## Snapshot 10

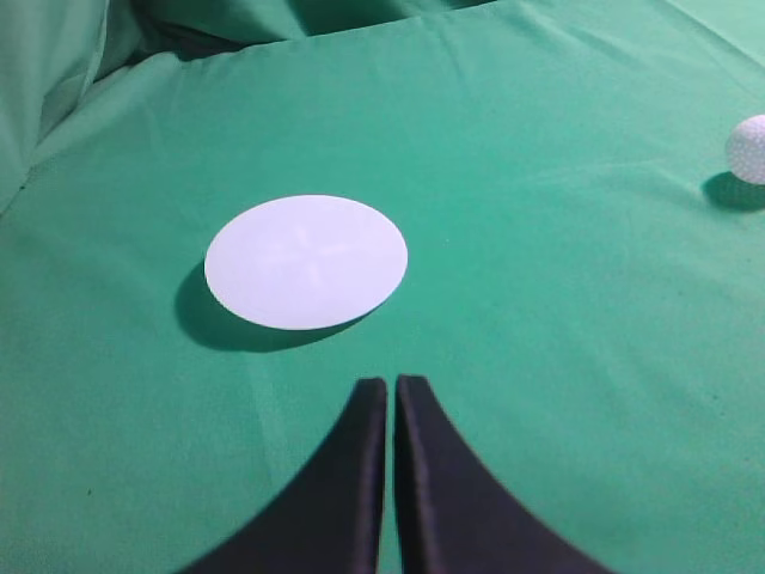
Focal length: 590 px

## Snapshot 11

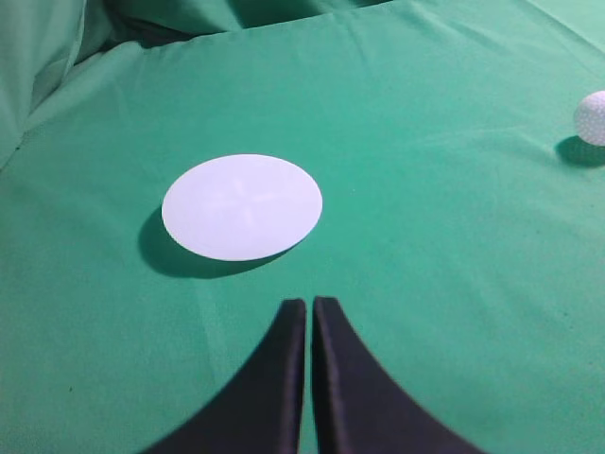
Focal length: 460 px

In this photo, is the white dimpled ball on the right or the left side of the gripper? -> right
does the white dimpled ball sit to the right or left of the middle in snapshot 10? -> right
